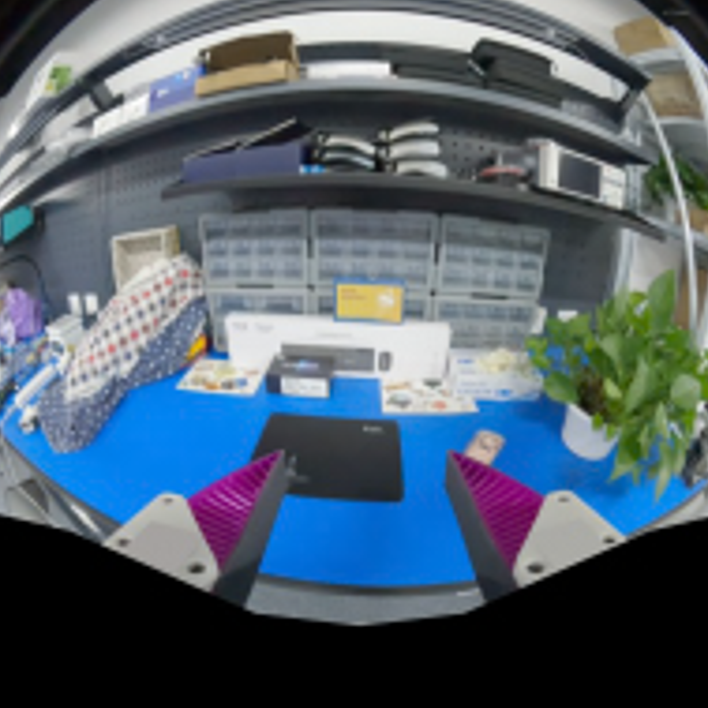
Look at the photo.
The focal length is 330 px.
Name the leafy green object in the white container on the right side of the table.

It is a potted plant.

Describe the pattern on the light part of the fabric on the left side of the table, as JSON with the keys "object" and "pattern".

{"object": "fabric", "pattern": "red and dark dots on a light background"}

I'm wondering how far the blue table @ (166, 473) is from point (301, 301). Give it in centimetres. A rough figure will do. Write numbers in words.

fifty-one centimetres

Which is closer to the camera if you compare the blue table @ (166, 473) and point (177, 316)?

the blue table @ (166, 473)

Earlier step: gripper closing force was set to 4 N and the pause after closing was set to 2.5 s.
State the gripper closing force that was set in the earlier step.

4 N

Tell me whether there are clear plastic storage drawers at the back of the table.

Yes, there are clear plastic storage drawers at the back of the table.

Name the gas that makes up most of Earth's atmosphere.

Nitrogen makes up most of Earth's atmosphere.

